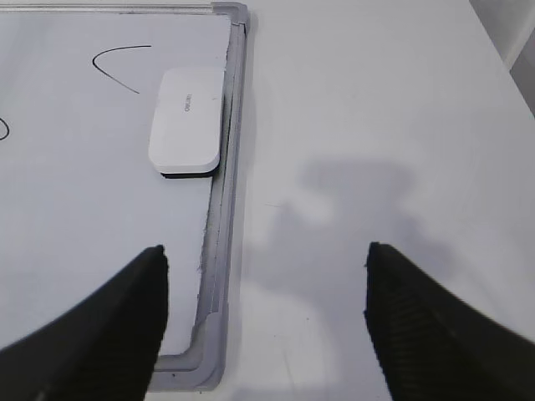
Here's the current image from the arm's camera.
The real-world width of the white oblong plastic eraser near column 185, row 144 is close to 6 centimeters.
